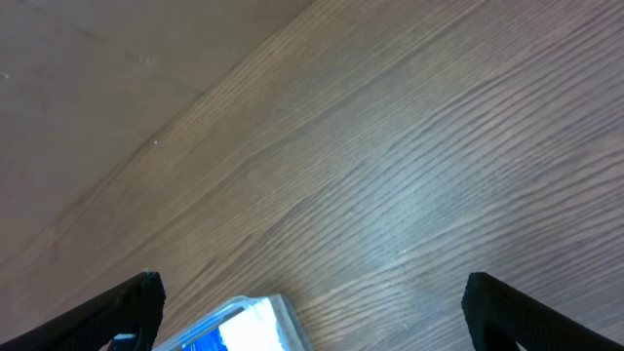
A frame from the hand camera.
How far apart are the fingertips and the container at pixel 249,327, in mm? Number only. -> 335
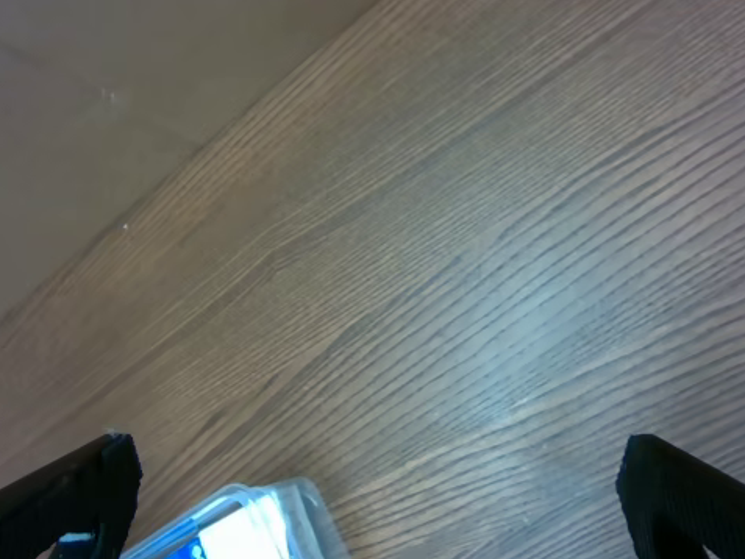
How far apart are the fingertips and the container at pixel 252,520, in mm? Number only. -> 347
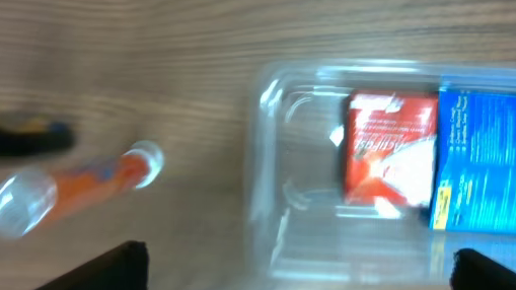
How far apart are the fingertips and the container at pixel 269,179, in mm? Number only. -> 203
